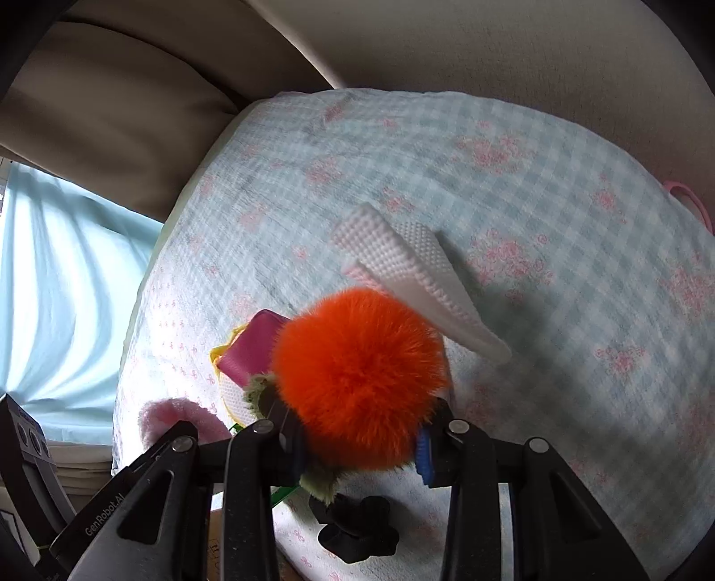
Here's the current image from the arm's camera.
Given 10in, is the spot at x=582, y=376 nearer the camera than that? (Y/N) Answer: Y
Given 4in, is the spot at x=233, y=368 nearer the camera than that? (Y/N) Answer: N
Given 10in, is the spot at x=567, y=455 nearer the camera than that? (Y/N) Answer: Y
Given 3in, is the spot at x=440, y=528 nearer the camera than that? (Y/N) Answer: N
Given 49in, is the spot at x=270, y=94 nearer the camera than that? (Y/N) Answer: Y
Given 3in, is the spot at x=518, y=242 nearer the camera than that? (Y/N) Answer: N
